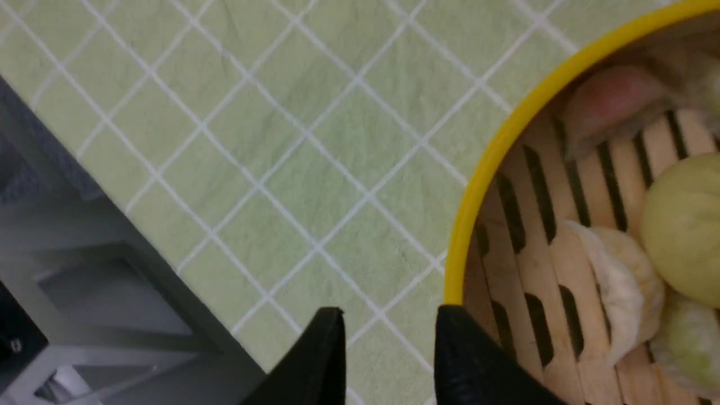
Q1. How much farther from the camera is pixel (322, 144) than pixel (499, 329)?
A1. 0.050 m

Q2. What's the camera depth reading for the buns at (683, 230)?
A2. 0.196 m

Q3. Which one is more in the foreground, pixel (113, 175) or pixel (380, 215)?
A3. pixel (380, 215)

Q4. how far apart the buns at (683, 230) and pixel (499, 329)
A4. 0.089 m

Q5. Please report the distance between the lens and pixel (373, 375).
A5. 0.287 m

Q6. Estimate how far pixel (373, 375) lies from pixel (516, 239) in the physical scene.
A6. 0.114 m

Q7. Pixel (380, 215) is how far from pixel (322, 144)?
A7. 0.053 m

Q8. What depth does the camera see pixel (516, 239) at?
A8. 0.240 m

